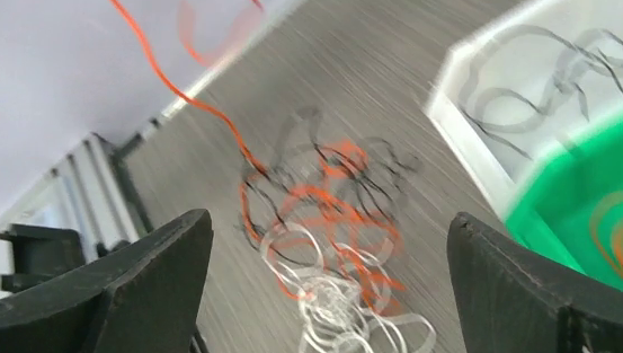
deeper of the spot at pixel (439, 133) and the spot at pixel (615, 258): spot at pixel (439, 133)
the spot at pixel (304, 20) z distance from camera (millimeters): 602
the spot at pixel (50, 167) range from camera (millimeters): 692
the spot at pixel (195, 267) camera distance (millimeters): 137
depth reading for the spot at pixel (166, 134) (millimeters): 622
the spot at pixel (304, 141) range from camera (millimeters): 507
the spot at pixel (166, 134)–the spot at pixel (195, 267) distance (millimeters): 514
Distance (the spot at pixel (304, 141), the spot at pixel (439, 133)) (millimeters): 142
